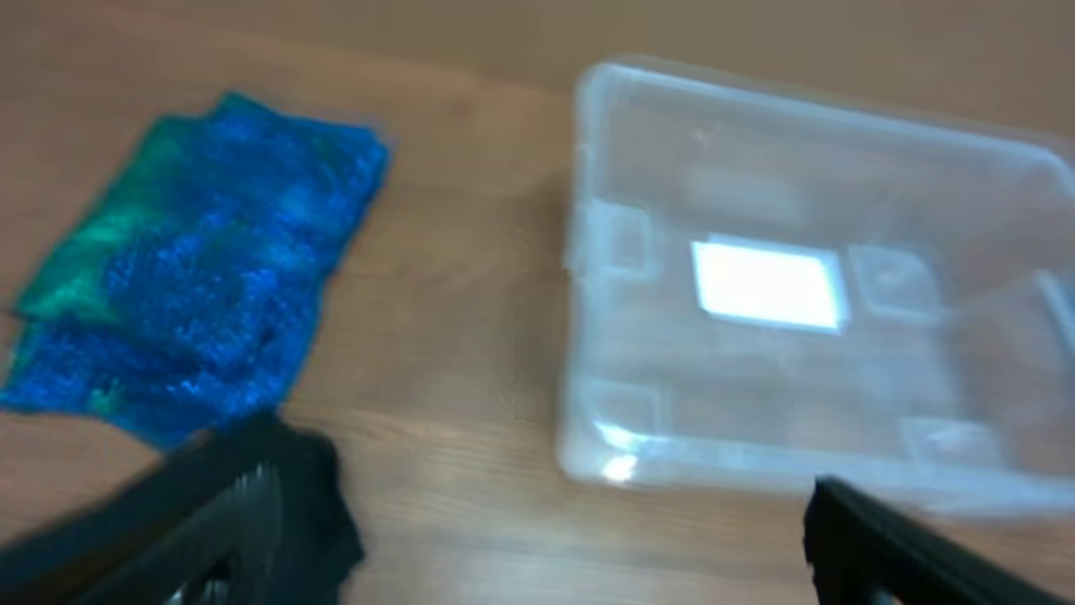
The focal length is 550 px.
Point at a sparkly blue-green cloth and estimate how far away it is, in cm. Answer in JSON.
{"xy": [170, 308], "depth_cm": 33.2}
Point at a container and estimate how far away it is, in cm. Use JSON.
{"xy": [823, 244], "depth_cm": 50.9}
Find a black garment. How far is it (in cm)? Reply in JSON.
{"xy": [229, 531], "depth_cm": 8.1}
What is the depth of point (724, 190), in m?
0.459
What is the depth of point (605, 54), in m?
0.585
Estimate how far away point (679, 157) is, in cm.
43.2
